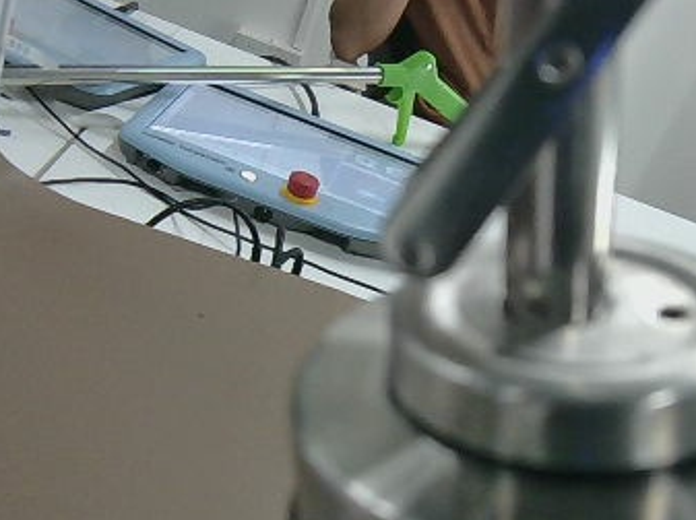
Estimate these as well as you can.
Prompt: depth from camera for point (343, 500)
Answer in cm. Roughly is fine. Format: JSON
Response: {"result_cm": 16}

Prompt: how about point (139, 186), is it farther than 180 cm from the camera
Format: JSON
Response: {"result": false}

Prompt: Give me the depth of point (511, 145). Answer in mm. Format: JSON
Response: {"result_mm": 150}

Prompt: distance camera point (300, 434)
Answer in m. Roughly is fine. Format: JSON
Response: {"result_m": 0.18}

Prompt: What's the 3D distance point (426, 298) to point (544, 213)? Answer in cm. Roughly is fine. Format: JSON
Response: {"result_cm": 3}

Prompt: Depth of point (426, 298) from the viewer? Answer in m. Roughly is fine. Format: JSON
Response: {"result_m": 0.18}

